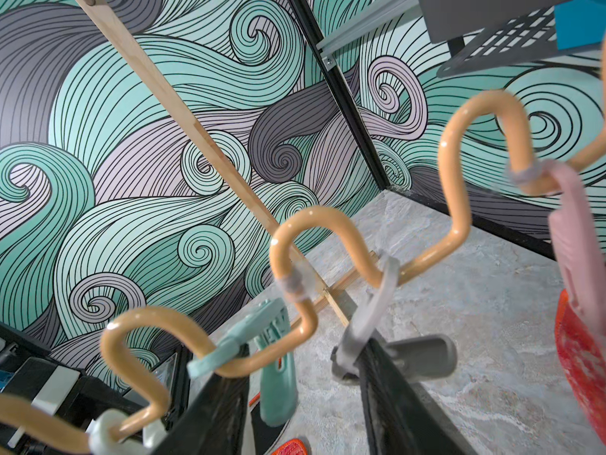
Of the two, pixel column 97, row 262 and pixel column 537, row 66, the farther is pixel column 97, row 262.
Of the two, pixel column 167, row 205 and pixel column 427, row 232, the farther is pixel column 167, row 205.
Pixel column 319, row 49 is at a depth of 61.9 cm.
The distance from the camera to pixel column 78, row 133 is 55.7 cm.
